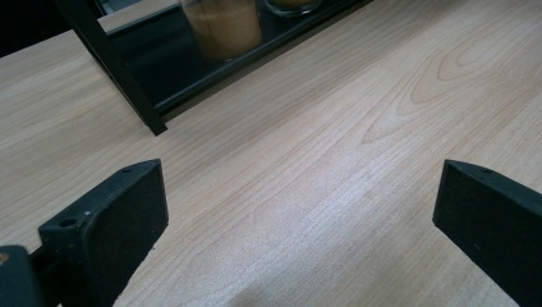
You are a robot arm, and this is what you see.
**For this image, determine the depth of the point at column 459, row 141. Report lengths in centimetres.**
about 13 cm

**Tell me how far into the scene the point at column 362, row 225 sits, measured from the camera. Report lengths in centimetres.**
about 11 cm

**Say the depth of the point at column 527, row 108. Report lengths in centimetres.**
about 13 cm

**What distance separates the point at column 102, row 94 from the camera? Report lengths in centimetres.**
about 23 cm

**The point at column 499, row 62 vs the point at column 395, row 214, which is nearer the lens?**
the point at column 395, row 214

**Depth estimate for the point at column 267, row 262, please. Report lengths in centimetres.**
about 11 cm

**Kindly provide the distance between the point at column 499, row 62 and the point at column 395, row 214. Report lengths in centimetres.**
about 13 cm

